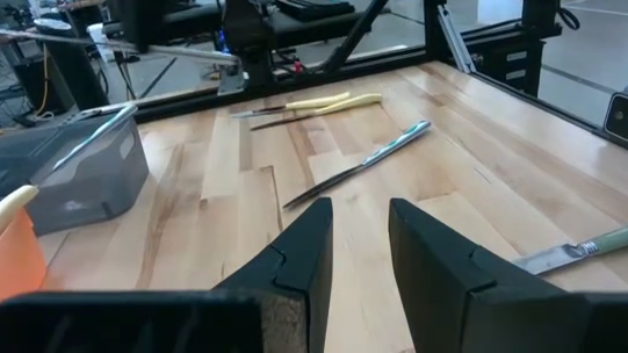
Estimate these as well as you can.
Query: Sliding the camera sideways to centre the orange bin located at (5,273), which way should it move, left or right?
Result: left
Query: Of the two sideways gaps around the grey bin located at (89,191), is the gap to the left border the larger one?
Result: no
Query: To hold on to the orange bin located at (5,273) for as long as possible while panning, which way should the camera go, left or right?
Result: left
